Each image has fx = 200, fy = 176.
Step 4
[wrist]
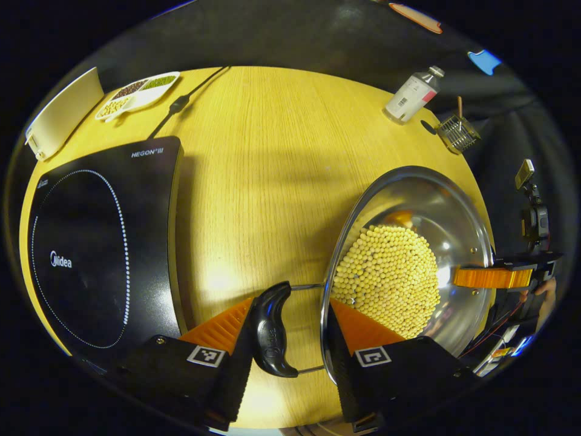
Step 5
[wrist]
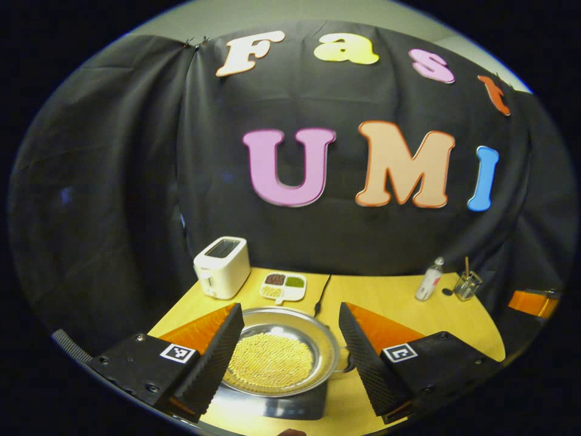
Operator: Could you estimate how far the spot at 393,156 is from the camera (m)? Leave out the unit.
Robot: 0.516
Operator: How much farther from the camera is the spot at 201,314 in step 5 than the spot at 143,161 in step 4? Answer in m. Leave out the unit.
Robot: 0.354
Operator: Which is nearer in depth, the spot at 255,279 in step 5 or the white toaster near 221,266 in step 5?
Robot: white toaster near 221,266 in step 5
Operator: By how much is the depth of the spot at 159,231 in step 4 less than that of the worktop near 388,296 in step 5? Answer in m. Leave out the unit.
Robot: 0.459
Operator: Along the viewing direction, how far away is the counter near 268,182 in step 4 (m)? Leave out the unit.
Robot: 0.202
